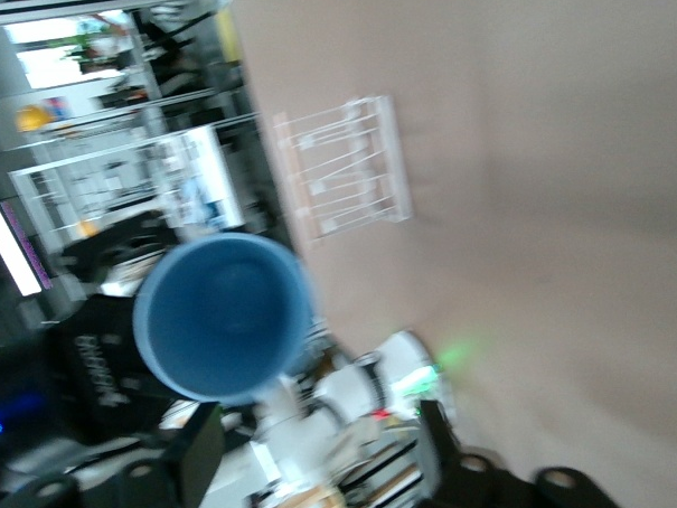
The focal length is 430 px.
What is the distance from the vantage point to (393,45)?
2.221ft

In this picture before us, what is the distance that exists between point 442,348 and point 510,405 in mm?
176

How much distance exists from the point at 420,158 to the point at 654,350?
424 mm

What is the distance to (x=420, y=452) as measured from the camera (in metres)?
0.14

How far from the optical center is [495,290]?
0.66 m

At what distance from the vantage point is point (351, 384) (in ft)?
2.95

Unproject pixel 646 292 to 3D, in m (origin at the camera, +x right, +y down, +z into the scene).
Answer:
(0.329, 0.041, 0.452)

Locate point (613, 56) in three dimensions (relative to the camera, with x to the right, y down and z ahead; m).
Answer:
(0.263, -0.189, 0.406)

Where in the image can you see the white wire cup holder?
(346, 172)

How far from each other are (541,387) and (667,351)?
217 mm

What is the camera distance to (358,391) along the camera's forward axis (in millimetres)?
894

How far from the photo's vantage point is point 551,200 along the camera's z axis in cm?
51.5

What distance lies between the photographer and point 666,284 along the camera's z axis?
1.414 feet

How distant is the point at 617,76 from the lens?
0.41 m

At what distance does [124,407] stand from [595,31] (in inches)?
19.77

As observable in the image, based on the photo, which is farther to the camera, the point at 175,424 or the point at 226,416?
the point at 226,416

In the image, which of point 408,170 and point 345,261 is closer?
point 408,170

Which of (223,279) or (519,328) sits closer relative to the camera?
(223,279)
